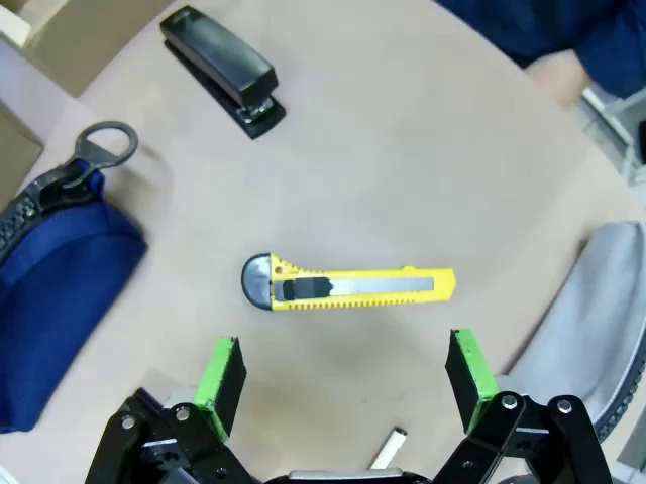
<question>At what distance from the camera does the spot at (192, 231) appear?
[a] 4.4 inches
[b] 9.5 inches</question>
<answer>b</answer>
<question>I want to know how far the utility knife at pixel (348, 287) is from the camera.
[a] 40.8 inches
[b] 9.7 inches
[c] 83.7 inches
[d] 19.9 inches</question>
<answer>b</answer>
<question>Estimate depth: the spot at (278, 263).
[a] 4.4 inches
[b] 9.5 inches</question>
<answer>b</answer>
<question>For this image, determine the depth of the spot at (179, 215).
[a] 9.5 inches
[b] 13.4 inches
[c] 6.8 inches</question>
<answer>a</answer>
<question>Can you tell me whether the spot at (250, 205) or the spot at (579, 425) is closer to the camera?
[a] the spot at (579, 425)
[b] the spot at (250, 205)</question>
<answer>a</answer>
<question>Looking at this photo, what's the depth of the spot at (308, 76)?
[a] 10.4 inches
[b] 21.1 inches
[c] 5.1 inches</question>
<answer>a</answer>
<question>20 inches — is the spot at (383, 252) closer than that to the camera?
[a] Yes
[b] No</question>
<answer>a</answer>
